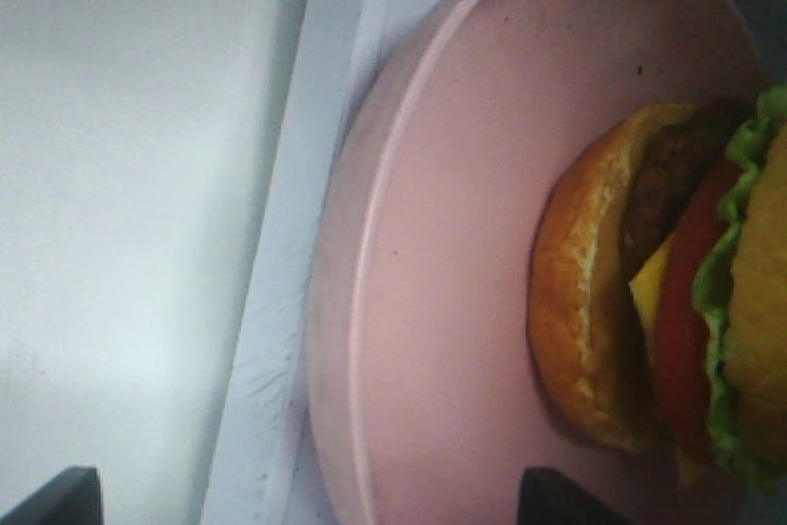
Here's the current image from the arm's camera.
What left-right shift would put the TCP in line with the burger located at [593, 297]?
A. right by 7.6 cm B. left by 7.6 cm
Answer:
A. right by 7.6 cm
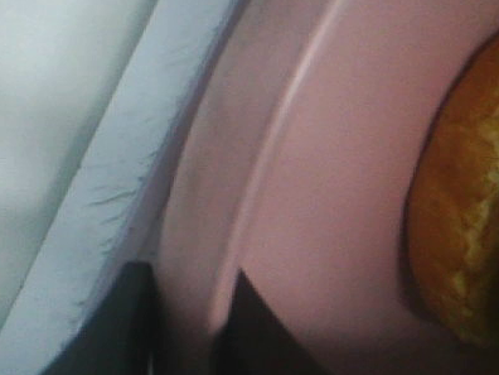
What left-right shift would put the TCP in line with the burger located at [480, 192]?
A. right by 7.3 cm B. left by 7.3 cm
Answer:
A. right by 7.3 cm
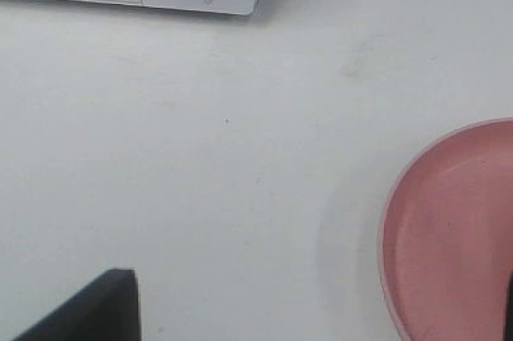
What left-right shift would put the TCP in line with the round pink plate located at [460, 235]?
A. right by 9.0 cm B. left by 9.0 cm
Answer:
A. right by 9.0 cm
